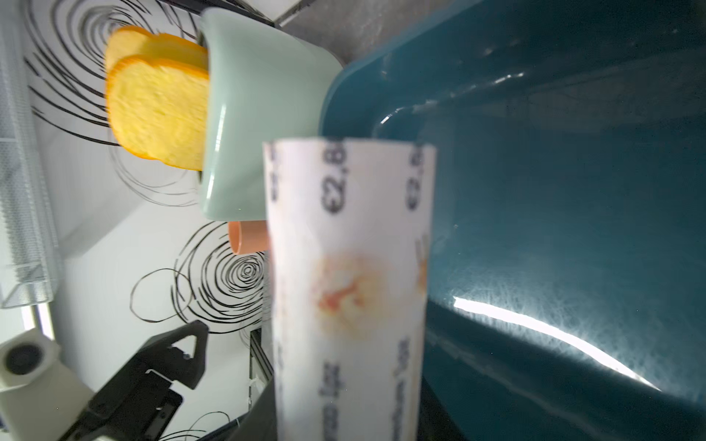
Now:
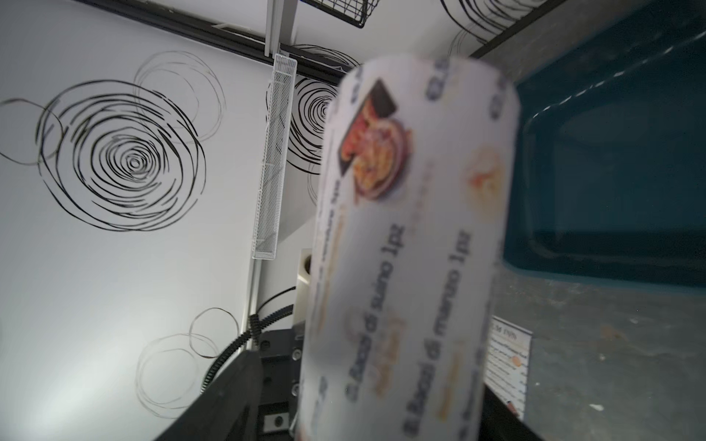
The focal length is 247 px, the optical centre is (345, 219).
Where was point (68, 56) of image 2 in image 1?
out of view
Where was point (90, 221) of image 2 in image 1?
out of view
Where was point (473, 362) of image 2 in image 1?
moved
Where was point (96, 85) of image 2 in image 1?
out of view
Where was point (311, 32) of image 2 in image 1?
out of view
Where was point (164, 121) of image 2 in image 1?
out of view
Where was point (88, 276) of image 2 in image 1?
out of view
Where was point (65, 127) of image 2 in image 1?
out of view
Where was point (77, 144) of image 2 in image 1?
out of view
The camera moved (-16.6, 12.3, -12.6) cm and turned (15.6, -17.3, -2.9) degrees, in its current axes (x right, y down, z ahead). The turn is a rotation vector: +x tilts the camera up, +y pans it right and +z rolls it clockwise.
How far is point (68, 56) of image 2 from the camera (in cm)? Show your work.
Same point in image 1: out of view, so can't triangulate
Depth ~ 52.3 cm
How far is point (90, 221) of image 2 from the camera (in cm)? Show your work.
Same point in image 1: out of view, so can't triangulate
Depth ~ 54.8 cm
